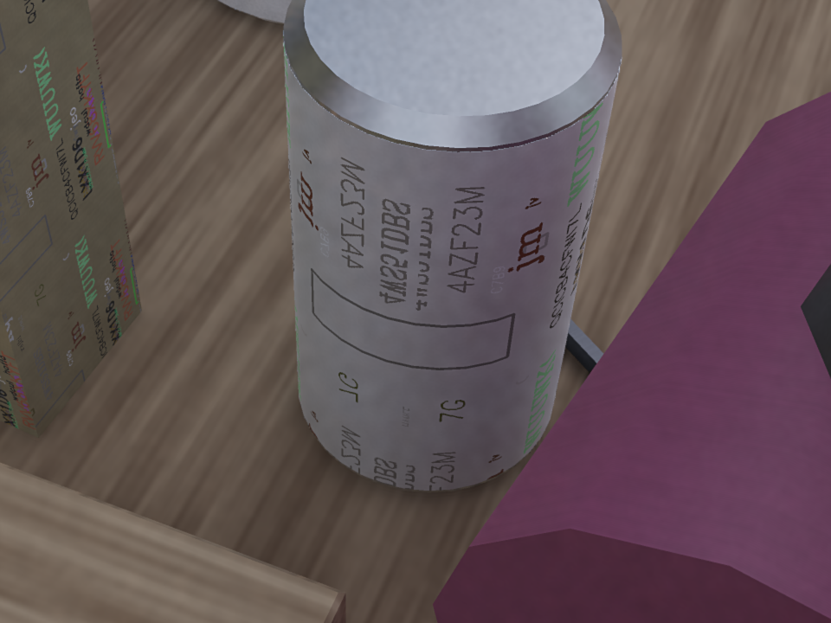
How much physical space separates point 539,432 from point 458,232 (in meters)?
0.09

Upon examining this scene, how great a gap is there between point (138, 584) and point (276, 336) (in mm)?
98

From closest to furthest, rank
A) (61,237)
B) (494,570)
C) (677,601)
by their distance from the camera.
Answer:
(677,601) < (494,570) < (61,237)

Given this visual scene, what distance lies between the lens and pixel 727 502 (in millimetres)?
165

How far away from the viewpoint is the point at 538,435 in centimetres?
34.2

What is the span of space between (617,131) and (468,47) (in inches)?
6.92

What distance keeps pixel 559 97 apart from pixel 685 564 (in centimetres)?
11.3

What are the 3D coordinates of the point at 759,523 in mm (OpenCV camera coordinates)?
(40, 25, 161)

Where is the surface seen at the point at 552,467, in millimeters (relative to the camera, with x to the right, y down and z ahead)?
(19, 22, 189)

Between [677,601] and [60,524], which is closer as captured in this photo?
[677,601]

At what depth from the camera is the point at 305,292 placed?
304mm

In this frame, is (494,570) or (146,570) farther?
(146,570)

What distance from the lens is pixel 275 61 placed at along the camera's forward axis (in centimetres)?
44.1

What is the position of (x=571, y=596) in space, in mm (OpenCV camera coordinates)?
(21, 38, 181)

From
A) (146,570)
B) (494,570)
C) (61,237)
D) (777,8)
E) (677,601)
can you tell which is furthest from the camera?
(777,8)

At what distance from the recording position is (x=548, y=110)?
25.0 cm

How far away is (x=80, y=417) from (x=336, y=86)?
5.44 inches

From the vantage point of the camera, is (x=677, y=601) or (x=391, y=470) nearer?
(x=677, y=601)

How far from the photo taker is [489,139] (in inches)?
9.73

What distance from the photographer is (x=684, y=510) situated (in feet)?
0.55

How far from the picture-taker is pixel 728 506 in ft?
0.54

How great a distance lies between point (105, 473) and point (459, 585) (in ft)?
0.54

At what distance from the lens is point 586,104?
0.835ft
